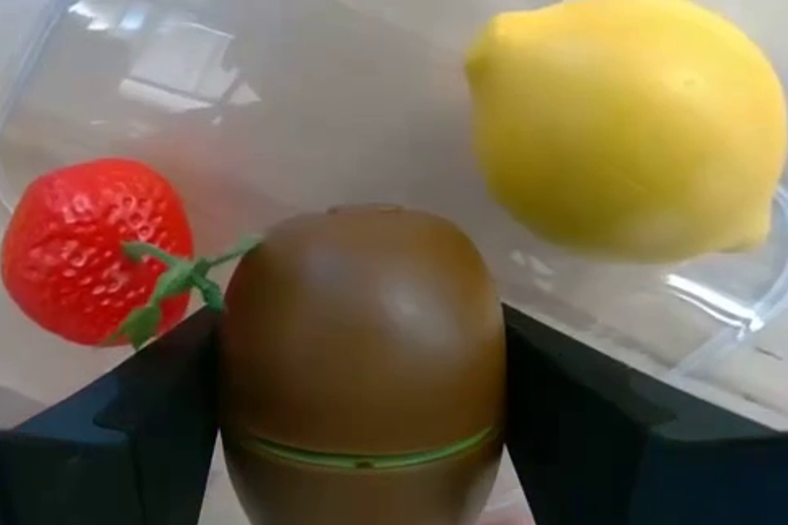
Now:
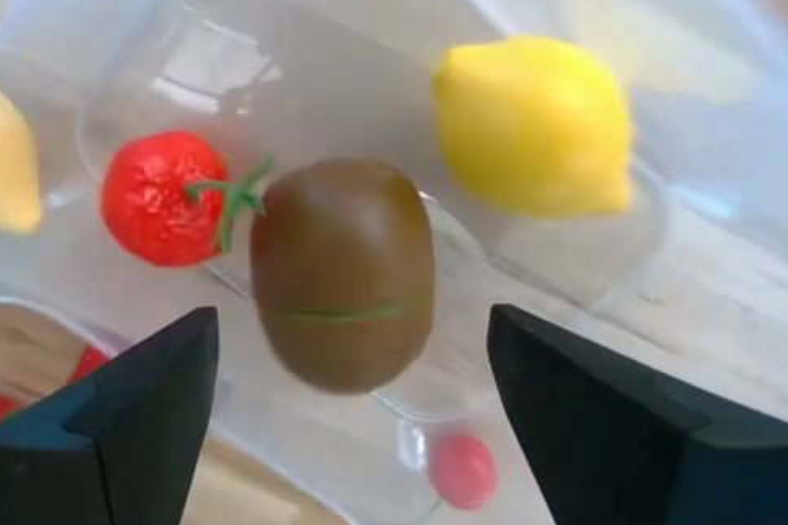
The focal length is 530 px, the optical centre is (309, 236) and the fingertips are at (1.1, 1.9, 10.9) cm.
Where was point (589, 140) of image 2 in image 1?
[720, 145]
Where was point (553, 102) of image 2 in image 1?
[660, 89]
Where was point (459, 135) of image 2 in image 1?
[511, 145]
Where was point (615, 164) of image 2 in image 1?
[759, 178]
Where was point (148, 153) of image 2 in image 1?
[70, 192]
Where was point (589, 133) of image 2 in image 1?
[721, 135]
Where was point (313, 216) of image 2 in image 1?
[318, 298]
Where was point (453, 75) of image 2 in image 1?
[500, 56]
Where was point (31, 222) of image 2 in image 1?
out of view
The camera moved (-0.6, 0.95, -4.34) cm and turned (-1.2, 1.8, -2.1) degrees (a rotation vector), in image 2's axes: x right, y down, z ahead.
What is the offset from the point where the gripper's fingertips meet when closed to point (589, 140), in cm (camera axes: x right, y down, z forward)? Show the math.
Same point in image 1: (720, 145)
Lens distortion: small
With the camera's turn undone = (720, 145) rotated by (1.2, -1.8, 2.1) degrees = (698, 150)
Disparity in x = 698 - 589 = 109 px
Pixels from centre = 698 - 309 = 389 px
Depth = (focal length * move right - pixels from centre * move ahead) / disparity = (530 * (-0.6) - 389 * (-4.34)) / 109 = (-318 - (-1688.26)) / 109 = 1370.26 / 109 = 12.6 cm
Right of the camera = (x - centre x) * depth / focal length = (589 - 309) * 12.6 / 530 = 6.7 cm
Down from the camera = (y - centre y) * depth / focal length = (140 - 236) * 12.6 / 530 = -2.3 cm
From the fingertips = (right, down, depth) - fingertips = (6.7, -2.3, 12.6) - (1.1, 1.9, 10.9) = (5.6, -4.2, 1.7) cm
Between the fingers? no
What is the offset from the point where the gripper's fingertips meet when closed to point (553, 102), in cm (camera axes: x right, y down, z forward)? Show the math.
Same point in image 1: (660, 89)
Lens distortion: small
With the camera's turn undone = (660, 89) rotated by (1.2, -1.8, 2.1) degrees = (644, 93)
Disparity in x = 644 - 553 = 91 px
Pixels from centre = 644 - 309 = 335 px
Depth = (focal length * move right - pixels from centre * move ahead) / disparity = (530 * (-0.6) - 335 * (-4.34)) / 91 = (-318 - (-1453.9)) / 91 = 1135.9 / 91 = 12.5 cm
Right of the camera = (x - centre x) * depth / focal length = (553 - 309) * 12.5 / 530 = 5.8 cm
Down from the camera = (y - centre y) * depth / focal length = (102 - 236) * 12.5 / 530 = -3.2 cm
From the fingertips = (right, down, depth) - fingertips = (5.8, -3.2, 12.5) - (1.1, 1.9, 10.9) = (4.7, -5.1, 1.6) cm
Between the fingers? no
